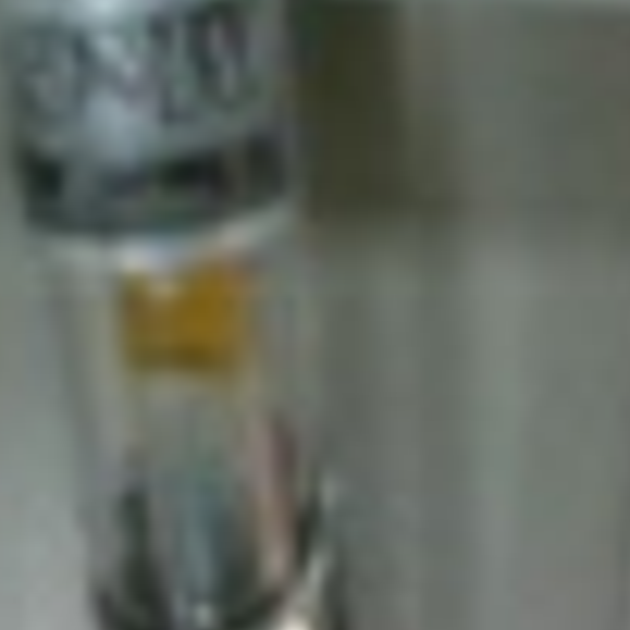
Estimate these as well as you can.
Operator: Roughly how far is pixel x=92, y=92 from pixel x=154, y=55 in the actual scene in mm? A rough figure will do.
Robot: 3
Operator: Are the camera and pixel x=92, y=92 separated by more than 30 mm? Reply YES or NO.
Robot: YES
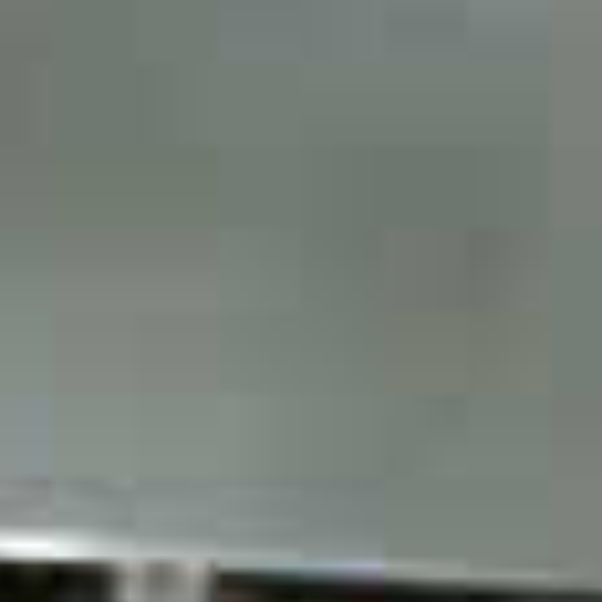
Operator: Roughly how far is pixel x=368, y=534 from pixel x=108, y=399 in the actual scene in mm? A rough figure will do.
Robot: 44
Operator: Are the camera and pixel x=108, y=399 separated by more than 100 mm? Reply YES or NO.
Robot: YES
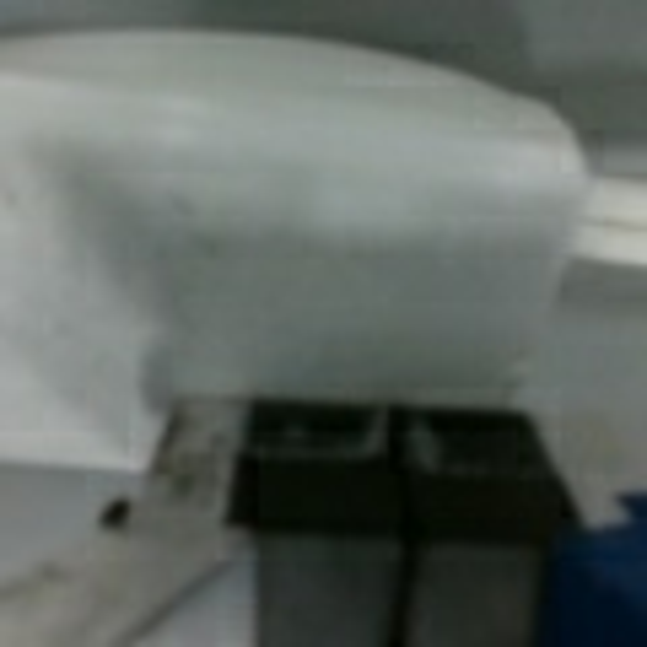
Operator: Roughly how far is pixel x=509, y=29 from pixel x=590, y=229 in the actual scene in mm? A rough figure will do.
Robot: 18
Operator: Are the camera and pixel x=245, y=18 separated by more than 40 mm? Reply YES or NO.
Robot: YES
